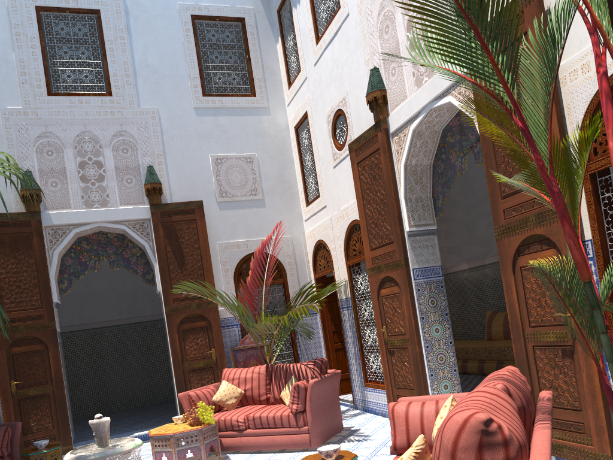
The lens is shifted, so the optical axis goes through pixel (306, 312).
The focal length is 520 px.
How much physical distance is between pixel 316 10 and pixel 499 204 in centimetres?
352

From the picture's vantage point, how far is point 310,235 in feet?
20.4

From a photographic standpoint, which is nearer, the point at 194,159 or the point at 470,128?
the point at 470,128

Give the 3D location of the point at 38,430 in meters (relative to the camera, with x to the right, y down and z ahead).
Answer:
(-2.66, 1.17, 5.20)

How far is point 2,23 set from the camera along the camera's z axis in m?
5.43

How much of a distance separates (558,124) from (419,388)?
2.24 metres

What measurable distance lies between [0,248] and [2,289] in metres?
0.41

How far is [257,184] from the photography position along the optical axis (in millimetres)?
6206

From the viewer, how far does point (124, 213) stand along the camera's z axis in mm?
5676

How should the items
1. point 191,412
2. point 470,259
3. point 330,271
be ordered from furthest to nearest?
point 470,259, point 330,271, point 191,412

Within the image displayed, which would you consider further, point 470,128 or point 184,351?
point 184,351

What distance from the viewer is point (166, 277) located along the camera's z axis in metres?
5.71

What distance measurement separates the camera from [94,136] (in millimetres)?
5645

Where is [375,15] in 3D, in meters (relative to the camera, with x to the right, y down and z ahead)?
(0.55, -2.38, 4.20)

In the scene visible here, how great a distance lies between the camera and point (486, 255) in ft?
22.3

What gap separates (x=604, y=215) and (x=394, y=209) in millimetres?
1826

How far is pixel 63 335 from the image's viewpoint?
7.93 metres

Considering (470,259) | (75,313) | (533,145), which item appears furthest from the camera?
(75,313)

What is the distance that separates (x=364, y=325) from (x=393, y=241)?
3.81 feet

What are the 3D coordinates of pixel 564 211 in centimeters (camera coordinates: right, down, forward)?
(83, -33, 168)

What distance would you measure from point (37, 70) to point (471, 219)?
539 centimetres

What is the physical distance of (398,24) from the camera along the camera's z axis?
392 centimetres

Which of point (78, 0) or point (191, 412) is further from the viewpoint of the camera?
point (78, 0)
